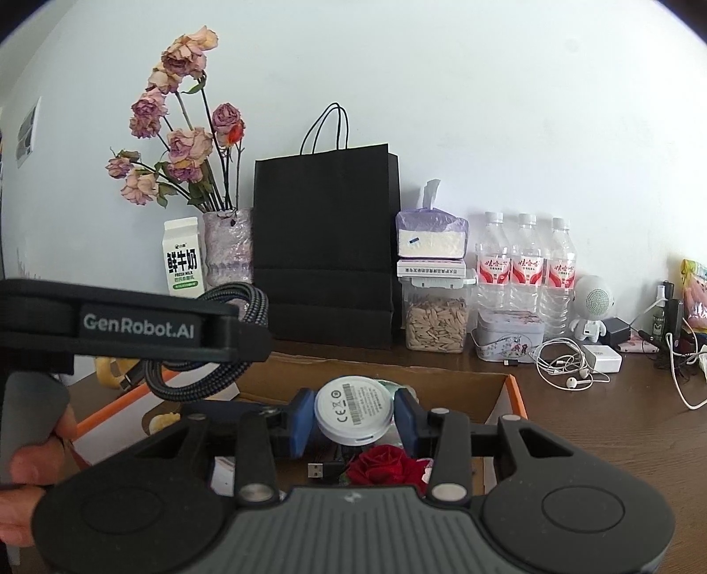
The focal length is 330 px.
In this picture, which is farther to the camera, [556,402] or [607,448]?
[556,402]

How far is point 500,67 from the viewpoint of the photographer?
440 mm

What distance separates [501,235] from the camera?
51.8 cm

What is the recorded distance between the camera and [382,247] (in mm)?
493

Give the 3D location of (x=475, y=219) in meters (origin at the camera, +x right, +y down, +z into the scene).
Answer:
(0.217, -0.176, 0.541)

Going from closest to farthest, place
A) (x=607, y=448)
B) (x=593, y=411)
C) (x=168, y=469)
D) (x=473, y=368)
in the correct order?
(x=168, y=469)
(x=607, y=448)
(x=593, y=411)
(x=473, y=368)

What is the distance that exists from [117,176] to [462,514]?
81.8cm

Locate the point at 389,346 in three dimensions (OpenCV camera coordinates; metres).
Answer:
(0.057, 0.046, 0.536)

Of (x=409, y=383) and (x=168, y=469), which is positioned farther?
(x=409, y=383)

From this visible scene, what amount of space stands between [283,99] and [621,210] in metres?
0.72

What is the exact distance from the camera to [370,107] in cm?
53.6

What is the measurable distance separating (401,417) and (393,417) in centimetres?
2.1

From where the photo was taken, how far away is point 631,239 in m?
0.46

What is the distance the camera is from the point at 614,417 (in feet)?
0.97

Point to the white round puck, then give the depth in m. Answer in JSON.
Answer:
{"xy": [355, 409], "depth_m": 0.138}

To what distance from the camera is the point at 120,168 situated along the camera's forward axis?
0.52 meters

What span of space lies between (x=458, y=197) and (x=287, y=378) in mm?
429

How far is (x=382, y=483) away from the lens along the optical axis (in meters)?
0.19
